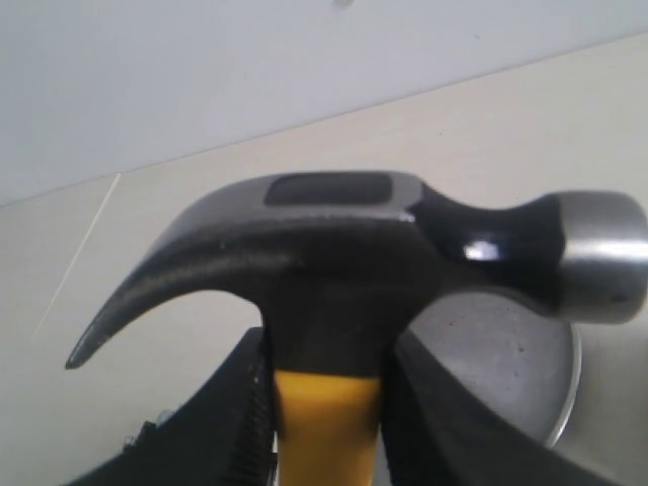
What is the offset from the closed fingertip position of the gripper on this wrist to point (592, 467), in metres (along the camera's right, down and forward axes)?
(0.148, 0.100, 0.157)

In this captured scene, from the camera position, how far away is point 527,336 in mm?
315

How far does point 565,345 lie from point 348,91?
355mm

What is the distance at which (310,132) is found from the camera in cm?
61.0

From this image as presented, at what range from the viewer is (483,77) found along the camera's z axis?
490 millimetres

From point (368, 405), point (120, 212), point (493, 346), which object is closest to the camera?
point (368, 405)

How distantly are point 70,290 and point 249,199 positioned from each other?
749 mm

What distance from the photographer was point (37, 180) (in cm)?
91.6

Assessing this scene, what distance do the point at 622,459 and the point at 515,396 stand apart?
0.060 meters

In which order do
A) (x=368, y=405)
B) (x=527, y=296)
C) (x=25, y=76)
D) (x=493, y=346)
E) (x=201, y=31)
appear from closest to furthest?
(x=527, y=296) < (x=368, y=405) < (x=493, y=346) < (x=201, y=31) < (x=25, y=76)

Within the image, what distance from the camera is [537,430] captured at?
283mm

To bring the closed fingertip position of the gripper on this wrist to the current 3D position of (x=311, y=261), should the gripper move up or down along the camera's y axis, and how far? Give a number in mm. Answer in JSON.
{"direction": "up", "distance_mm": 28}

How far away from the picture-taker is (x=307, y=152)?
1.939ft

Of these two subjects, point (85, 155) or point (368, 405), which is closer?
point (368, 405)

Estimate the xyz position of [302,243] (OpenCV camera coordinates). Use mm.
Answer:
(-3, 3, 82)

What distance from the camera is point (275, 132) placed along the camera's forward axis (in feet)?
2.108

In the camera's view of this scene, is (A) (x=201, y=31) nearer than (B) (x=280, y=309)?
No

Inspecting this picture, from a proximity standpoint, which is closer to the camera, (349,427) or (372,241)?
(372,241)

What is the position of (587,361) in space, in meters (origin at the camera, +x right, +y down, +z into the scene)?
(0.161, 0.083, 0.306)

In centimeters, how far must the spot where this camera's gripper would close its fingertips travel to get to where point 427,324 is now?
26.6

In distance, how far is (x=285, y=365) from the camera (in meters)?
0.099

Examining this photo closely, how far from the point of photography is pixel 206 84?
59.4 cm

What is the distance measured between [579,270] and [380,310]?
3.2cm

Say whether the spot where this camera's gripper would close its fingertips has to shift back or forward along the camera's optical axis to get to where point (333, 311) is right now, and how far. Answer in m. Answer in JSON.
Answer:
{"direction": "back", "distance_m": 0.031}

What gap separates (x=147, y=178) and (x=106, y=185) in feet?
0.381

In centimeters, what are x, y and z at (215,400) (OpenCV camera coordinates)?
(-1.8, 2.9, 8.3)

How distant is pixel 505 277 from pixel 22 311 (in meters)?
0.874
